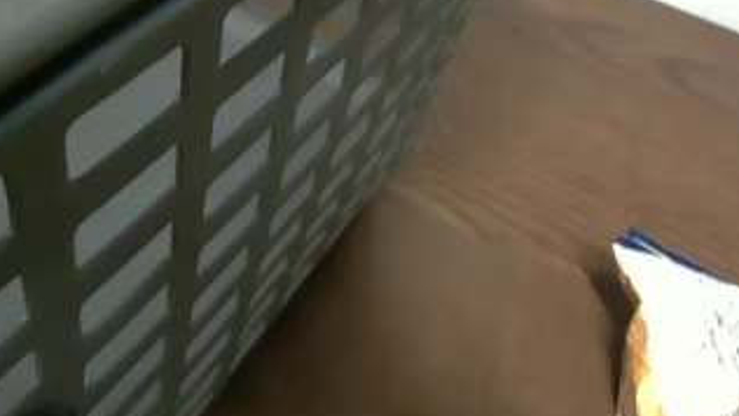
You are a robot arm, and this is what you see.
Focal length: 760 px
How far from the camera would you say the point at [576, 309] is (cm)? 39.3 centimeters from the camera.
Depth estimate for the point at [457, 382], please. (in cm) About 35.3 centimeters from the camera.
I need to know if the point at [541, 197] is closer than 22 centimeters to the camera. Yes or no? no
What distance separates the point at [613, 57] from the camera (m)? I'd estimate 0.557 meters.
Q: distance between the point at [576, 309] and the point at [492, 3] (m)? The distance is about 0.278 meters.
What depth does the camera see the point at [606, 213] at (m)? Around 0.445 meters.
